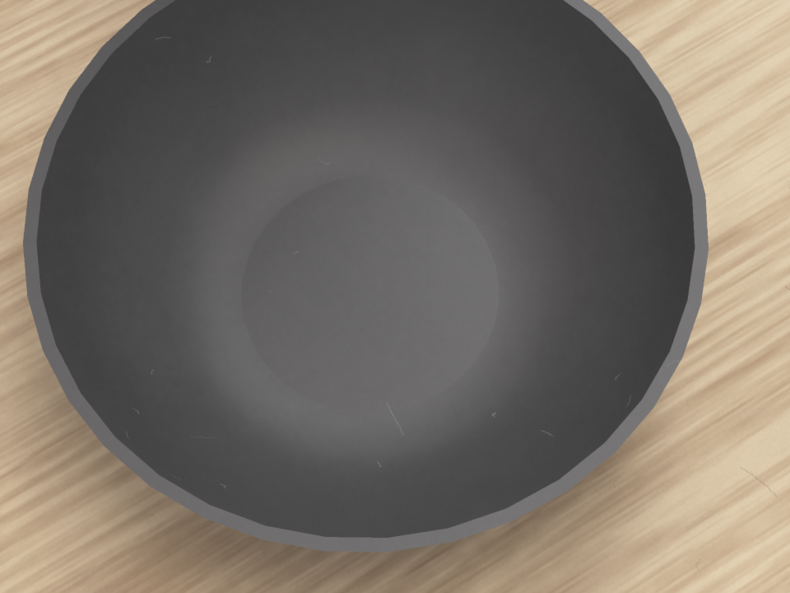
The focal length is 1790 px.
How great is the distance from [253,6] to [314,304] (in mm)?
73

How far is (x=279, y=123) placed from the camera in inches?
17.52

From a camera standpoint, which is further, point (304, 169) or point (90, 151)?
point (304, 169)

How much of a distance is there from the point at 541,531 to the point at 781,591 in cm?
5.6

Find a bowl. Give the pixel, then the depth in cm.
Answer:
(365, 259), 43.7 cm

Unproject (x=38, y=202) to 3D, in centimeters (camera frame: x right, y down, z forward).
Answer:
(-8.0, -2.1, 39.9)

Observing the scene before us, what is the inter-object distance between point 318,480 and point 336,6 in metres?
0.116

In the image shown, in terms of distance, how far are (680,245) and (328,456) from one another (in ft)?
0.308

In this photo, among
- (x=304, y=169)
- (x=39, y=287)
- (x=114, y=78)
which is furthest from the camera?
(x=304, y=169)

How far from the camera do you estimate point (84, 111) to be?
41.2 cm

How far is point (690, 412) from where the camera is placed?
1.393ft

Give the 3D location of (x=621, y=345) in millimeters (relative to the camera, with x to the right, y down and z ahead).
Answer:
(51, 11, 406)

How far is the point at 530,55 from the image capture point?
17.00 inches

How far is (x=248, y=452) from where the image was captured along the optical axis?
1.340ft

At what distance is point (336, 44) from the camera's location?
0.441 m

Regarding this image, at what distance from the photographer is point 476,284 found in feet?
1.423

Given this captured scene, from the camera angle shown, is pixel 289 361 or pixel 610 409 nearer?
pixel 610 409

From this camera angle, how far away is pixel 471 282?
1.424 feet
